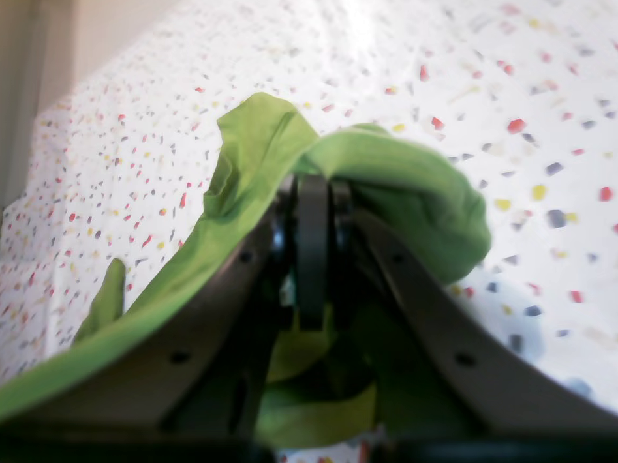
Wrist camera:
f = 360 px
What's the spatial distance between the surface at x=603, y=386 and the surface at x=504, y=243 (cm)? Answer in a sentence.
My estimate is 10.5 cm.
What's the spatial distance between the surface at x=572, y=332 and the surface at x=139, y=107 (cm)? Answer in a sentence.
My estimate is 59.7 cm.
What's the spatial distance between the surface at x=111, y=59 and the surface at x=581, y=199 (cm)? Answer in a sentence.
My estimate is 73.1 cm.
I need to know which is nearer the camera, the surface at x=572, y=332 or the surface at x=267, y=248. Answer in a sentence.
The surface at x=267, y=248 is the nearer one.
